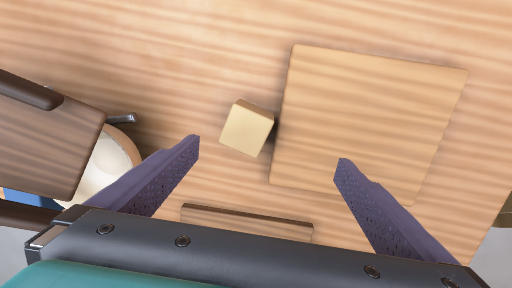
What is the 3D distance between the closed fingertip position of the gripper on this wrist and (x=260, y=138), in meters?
0.05

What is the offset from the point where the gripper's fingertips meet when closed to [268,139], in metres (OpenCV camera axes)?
(0.006, -0.020, 0.094)

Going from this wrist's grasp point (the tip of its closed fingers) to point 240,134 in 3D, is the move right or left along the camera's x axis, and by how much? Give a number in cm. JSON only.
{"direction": "left", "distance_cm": 2.8}

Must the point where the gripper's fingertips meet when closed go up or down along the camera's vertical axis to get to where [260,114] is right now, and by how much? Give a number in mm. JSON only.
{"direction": "up", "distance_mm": 46}

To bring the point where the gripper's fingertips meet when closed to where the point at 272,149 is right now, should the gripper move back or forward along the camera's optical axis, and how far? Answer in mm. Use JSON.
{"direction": "forward", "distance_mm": 98}

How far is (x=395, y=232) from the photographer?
0.367 feet

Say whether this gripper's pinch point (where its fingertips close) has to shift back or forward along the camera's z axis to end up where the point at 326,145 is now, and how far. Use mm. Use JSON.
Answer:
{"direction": "forward", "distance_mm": 71}

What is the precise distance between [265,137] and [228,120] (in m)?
0.04

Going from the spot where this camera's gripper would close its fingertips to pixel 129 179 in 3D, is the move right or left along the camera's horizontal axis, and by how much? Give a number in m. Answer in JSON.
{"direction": "left", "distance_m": 0.077}

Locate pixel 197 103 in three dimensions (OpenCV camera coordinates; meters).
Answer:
(-0.077, -0.053, 0.292)

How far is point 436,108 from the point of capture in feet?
0.84

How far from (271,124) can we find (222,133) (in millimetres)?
56

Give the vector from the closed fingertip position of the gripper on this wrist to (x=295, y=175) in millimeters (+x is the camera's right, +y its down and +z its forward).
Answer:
(42, 28, 86)

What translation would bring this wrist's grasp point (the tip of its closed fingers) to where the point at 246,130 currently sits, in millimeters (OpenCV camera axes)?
(-21, -28, 40)

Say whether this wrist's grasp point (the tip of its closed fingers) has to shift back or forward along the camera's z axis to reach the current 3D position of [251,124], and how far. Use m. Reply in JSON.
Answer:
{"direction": "forward", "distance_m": 0.038}

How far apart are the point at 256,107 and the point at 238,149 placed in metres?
0.06

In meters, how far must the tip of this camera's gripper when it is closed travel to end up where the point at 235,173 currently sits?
0.12

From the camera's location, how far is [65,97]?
0.600ft

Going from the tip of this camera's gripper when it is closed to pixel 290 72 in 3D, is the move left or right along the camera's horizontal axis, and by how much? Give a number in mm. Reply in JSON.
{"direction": "right", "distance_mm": 29}

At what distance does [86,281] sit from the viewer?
0.169ft
